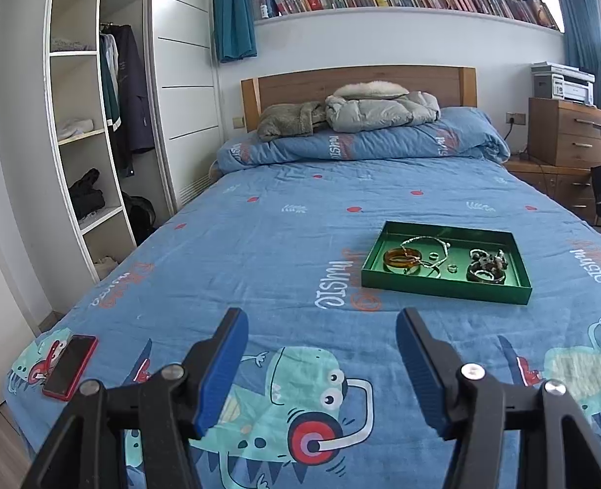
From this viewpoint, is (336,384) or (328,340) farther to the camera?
(328,340)

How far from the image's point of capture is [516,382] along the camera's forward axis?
0.28 meters

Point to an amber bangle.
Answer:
(403, 259)

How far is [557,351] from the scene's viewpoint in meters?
0.29

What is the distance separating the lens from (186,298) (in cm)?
56.1

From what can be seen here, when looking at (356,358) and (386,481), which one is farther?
(356,358)

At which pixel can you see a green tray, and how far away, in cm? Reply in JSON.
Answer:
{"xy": [445, 289], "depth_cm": 44.8}

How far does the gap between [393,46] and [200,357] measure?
82.24 inches

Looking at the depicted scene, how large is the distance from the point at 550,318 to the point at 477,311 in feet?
0.44

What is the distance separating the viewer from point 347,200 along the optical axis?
0.93 meters

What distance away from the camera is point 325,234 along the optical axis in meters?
0.73

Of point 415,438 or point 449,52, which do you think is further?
point 449,52

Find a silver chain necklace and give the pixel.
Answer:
(428, 245)

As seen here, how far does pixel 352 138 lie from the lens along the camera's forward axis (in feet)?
4.65

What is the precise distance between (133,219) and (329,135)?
113.6 cm

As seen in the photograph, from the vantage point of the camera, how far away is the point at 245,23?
160.8 cm

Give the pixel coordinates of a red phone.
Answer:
(70, 366)

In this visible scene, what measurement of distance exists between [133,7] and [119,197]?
42.58 inches

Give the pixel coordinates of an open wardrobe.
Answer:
(91, 137)

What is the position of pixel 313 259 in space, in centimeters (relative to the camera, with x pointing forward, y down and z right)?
(63.0, 3.0, 2.6)

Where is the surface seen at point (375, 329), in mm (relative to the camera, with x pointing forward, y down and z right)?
(422, 126, 109)

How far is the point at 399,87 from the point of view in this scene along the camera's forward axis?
1.49 m
